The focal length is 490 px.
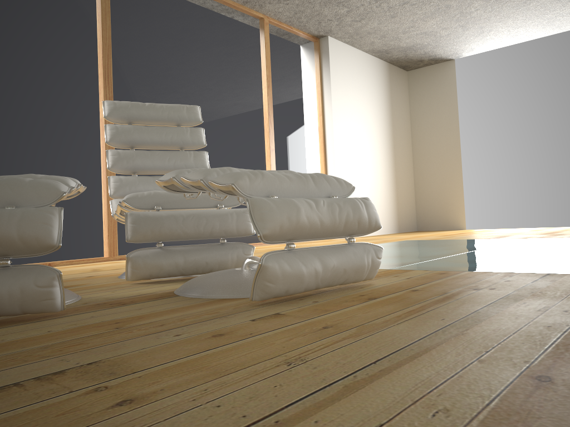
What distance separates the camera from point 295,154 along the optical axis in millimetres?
5538

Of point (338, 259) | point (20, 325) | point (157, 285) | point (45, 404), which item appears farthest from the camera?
point (157, 285)

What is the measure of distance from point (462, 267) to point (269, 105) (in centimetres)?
350

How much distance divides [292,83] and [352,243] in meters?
4.22

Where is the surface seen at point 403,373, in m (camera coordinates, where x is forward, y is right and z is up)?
(0.71, 0.17, -0.25)

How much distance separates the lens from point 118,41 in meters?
3.91

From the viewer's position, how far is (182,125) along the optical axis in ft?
9.73

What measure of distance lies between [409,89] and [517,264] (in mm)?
5844

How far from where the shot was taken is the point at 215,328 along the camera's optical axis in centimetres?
109

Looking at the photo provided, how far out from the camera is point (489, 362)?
0.75 m

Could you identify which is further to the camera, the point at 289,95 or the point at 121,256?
the point at 289,95

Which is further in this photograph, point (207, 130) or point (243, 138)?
point (243, 138)

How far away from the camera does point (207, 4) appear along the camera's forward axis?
15.3 ft

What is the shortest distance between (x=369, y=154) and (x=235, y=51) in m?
2.42

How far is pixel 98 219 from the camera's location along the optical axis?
145 inches

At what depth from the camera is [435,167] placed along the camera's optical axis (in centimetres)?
727

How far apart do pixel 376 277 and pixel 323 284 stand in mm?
449

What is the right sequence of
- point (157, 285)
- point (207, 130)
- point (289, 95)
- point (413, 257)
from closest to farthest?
1. point (157, 285)
2. point (413, 257)
3. point (207, 130)
4. point (289, 95)

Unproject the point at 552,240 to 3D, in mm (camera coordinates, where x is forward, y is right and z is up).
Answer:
(3620, 1962, -307)

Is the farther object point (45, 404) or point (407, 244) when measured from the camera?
point (407, 244)

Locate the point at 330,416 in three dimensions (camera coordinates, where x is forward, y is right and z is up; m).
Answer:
(0.57, 0.05, -0.25)

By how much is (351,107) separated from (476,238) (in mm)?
2491

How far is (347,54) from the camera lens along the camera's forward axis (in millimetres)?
6245
